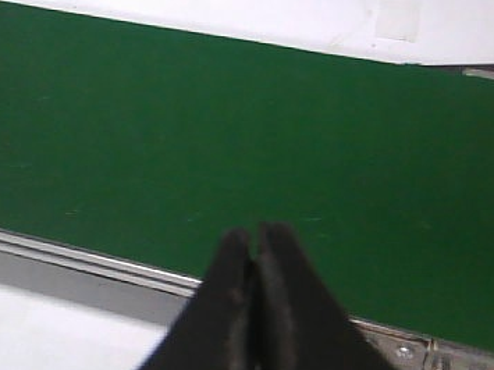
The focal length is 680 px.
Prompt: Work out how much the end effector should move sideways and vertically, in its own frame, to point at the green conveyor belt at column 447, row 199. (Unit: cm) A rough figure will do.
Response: 9cm to the right, 9cm down.

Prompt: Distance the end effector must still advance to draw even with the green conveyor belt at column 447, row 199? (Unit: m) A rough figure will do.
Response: 0.19m.

